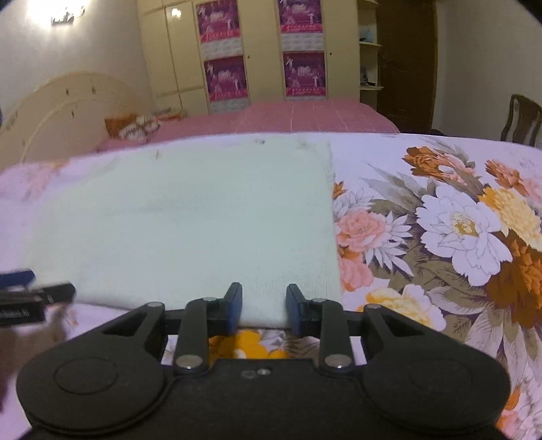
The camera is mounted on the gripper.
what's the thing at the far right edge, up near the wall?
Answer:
part of a dark chair back
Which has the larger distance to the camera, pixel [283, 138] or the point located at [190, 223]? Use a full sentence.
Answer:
Seen from the camera, of pixel [283, 138] and the point located at [190, 223] the further one is pixel [283, 138].
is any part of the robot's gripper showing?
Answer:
yes, it is
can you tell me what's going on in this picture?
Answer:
a black gripper is in front of a folded white cloth on a flowery sheet, with a pink-covered surface and some cabinets behind.
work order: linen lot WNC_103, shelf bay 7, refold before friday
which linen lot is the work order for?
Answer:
the work order is for linen lot WNC_103.
